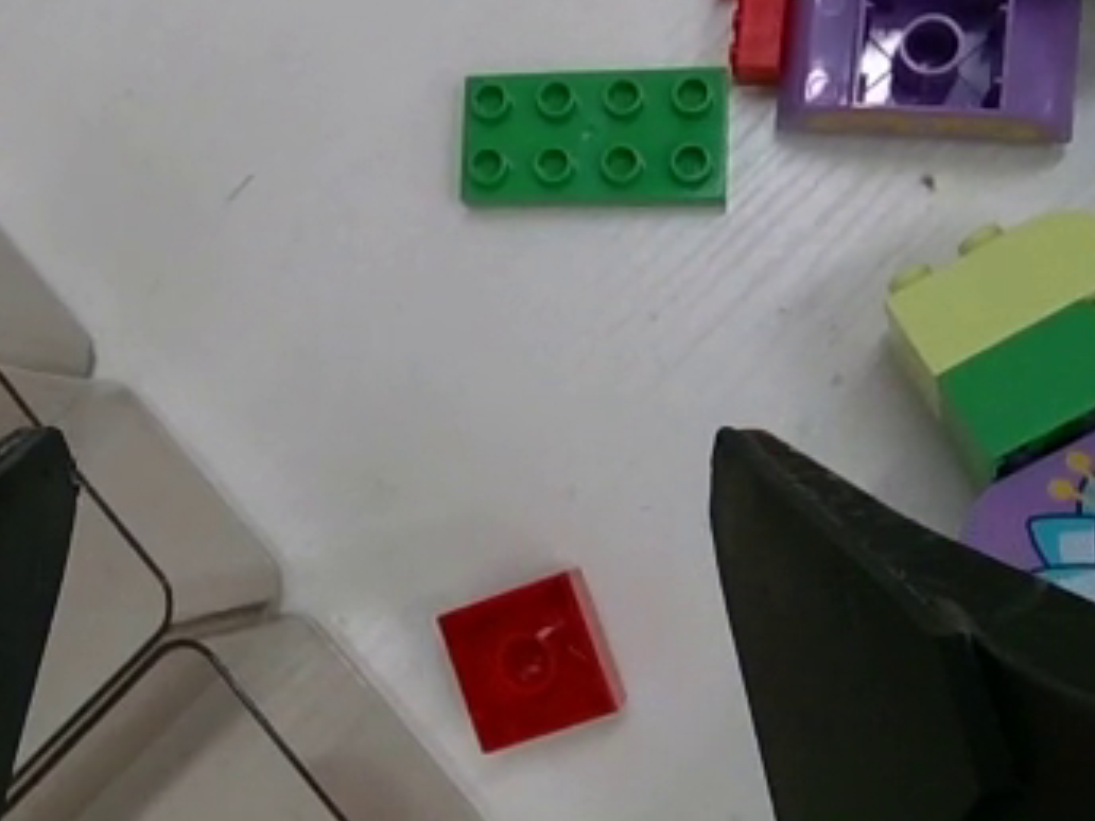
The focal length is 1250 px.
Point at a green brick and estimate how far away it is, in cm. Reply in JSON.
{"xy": [606, 135], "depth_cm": 29.5}
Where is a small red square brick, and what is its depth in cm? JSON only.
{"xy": [529, 653], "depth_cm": 27.3}
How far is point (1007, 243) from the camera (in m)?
0.242
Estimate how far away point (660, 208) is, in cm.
29.8
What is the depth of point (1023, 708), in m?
0.071
